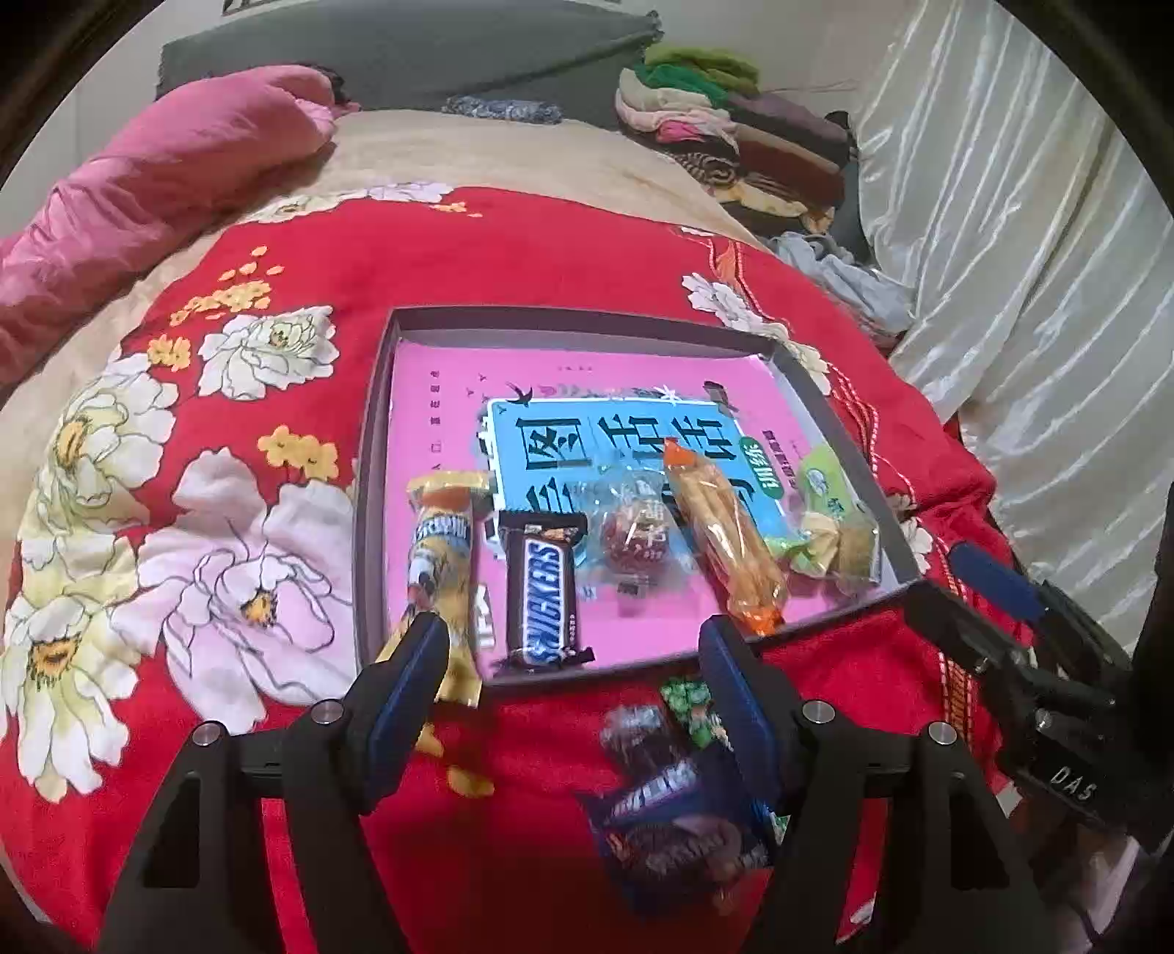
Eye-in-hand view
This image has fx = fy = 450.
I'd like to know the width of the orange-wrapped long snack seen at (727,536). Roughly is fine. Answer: Roughly 29 mm
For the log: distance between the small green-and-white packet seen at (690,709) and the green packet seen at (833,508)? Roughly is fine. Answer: Roughly 152 mm
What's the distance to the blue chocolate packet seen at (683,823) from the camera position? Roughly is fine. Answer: Roughly 123 mm
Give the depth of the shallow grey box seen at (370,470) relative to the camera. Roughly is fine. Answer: Roughly 194 mm
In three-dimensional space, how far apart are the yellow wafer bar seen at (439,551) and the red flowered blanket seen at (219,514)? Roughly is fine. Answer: Roughly 132 mm
